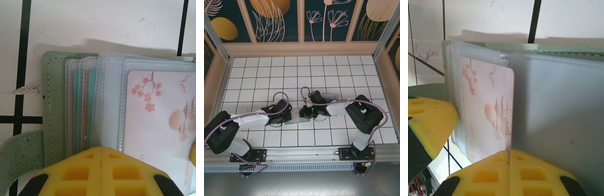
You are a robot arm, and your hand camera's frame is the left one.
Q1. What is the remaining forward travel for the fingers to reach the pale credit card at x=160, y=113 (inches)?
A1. 0.7 inches

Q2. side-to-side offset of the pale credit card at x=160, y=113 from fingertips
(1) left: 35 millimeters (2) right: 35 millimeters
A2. 2

